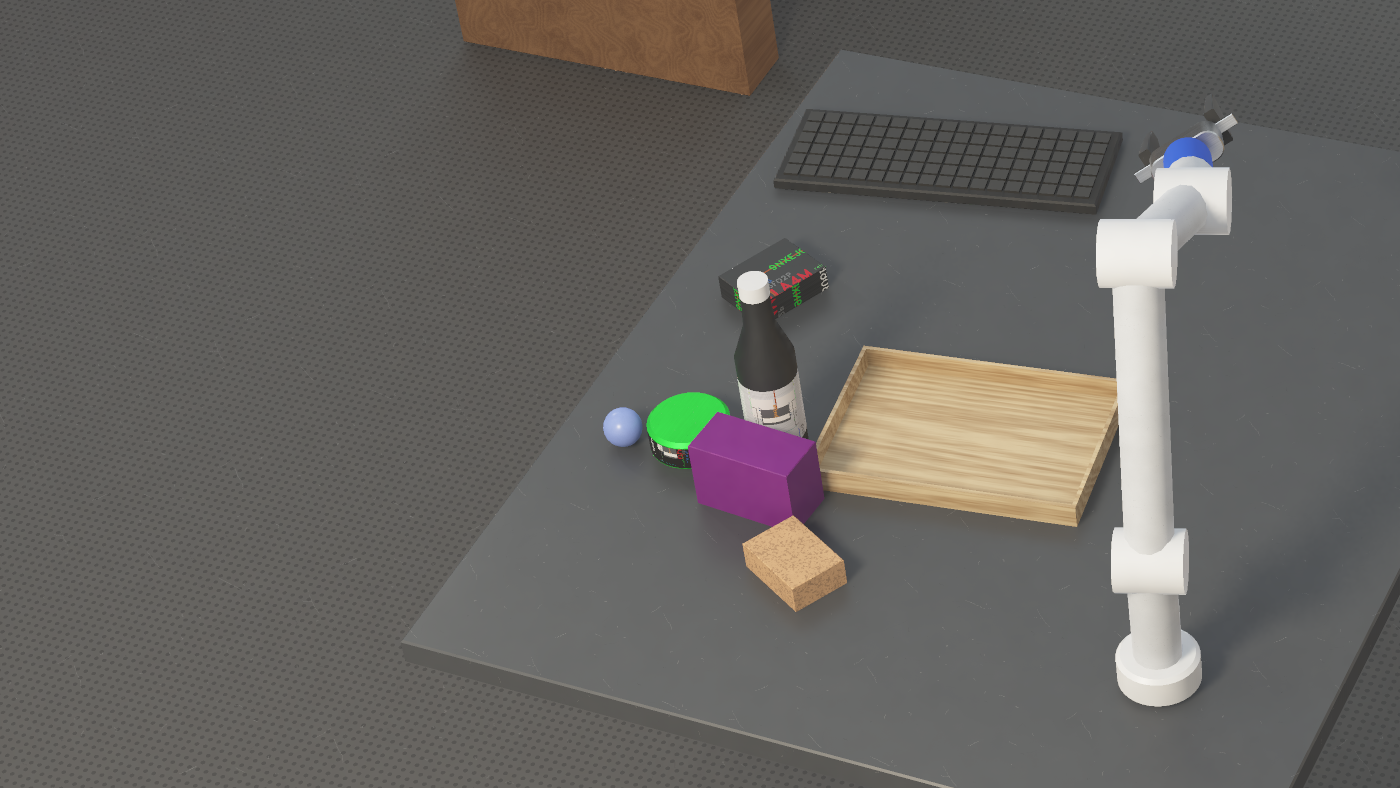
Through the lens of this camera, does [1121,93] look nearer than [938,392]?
No

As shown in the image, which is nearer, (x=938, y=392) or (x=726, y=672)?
(x=726, y=672)

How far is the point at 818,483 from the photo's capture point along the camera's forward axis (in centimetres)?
380.4

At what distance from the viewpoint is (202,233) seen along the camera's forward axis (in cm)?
560.8

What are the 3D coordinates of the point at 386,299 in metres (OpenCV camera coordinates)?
(-0.440, -0.133, 5.433)

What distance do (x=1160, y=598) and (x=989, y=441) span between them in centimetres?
41.7

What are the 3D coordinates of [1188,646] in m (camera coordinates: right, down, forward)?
(0.448, 0.232, 3.553)

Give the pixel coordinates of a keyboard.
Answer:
(950, 161)

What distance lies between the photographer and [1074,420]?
12.658 ft

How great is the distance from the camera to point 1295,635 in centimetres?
359.5

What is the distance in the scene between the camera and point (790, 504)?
376.5 centimetres

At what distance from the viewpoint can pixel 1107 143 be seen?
4.170 metres

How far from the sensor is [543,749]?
185.85 inches

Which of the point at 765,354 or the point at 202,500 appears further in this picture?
the point at 202,500

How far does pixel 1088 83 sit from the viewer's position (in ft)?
18.348

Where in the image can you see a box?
(794, 563)

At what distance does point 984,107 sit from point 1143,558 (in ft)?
3.112

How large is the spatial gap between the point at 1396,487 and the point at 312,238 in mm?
2230

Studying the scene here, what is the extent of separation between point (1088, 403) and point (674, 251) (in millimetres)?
1623
